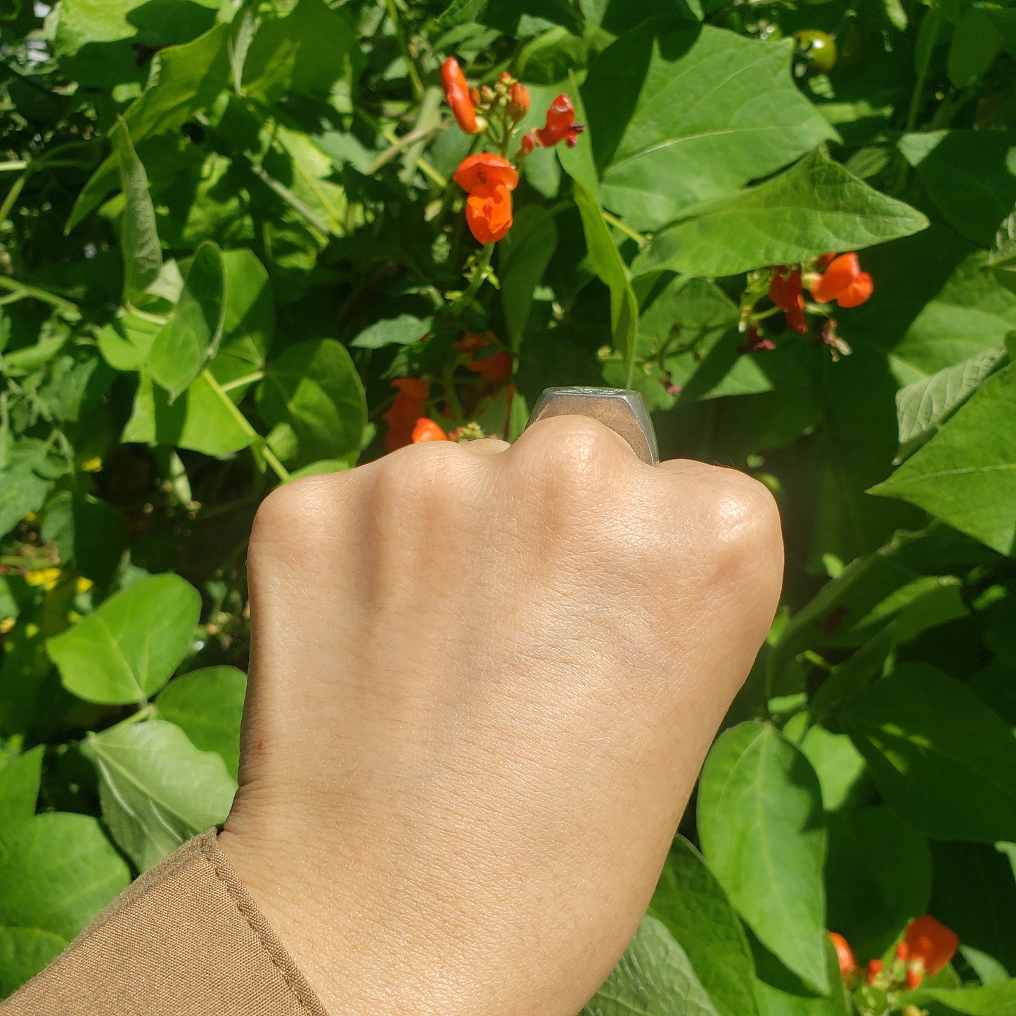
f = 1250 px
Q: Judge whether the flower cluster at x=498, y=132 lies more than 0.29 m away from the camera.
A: Yes
